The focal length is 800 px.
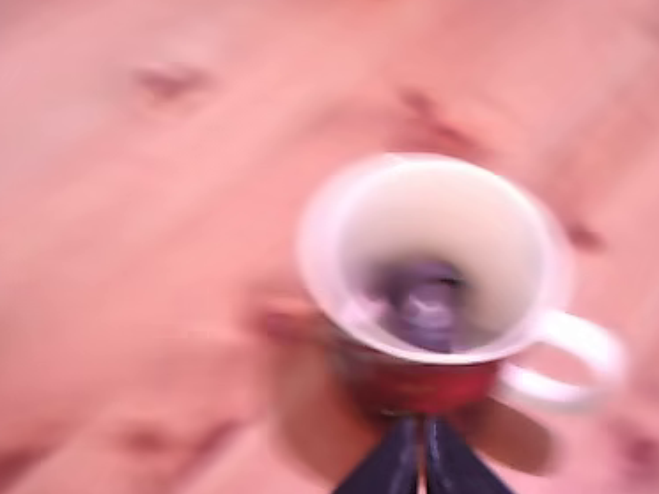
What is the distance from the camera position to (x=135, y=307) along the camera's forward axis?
338 millimetres

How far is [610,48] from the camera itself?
448mm

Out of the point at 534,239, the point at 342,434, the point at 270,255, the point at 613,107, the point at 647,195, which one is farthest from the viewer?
the point at 613,107

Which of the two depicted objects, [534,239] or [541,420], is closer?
[534,239]

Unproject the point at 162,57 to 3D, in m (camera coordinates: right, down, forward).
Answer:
(-0.086, -0.099, 0.427)

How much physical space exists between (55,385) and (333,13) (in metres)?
0.255

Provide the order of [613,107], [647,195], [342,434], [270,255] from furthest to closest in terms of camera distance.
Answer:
[613,107] > [647,195] > [270,255] > [342,434]

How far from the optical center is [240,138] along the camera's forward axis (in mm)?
396

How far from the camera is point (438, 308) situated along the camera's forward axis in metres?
0.305

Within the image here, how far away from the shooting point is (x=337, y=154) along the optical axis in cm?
39.2

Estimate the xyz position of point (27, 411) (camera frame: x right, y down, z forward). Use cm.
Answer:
(-11.3, 6.2, 30.9)

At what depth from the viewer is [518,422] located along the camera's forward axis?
0.311 meters

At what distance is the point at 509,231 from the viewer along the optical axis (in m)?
0.292

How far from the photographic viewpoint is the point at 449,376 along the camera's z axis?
24.6cm

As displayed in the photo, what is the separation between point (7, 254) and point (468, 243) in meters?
0.195

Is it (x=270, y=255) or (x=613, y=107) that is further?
(x=613, y=107)

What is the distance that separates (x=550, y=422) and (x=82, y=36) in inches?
12.09

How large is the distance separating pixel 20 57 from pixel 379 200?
0.785 ft

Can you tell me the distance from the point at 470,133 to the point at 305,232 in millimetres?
106

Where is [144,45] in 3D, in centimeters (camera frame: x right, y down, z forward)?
(-9.7, -10.6, 43.2)

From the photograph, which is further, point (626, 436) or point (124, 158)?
point (124, 158)

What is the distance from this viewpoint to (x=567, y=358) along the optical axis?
328 mm

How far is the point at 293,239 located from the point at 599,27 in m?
0.234
